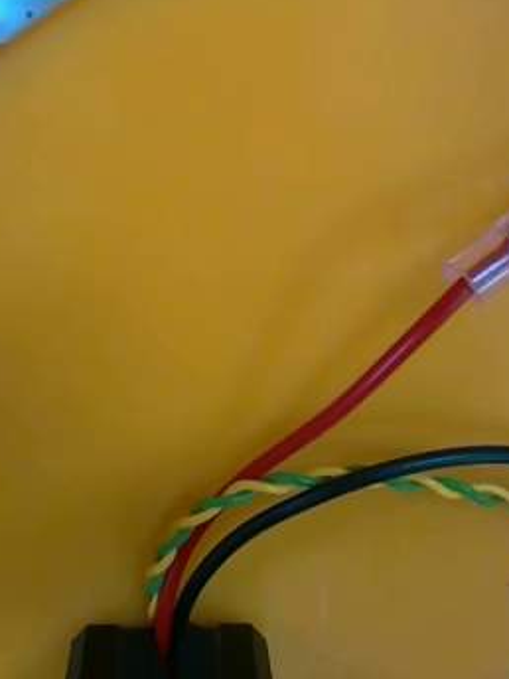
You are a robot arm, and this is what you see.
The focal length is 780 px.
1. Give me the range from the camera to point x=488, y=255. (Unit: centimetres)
8.3cm
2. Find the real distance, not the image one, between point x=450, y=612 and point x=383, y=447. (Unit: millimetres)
25mm
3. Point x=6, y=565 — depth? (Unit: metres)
0.094m
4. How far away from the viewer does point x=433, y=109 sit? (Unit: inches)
3.0in
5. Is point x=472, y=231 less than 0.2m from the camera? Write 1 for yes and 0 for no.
1
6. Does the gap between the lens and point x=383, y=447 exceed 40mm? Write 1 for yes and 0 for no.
1
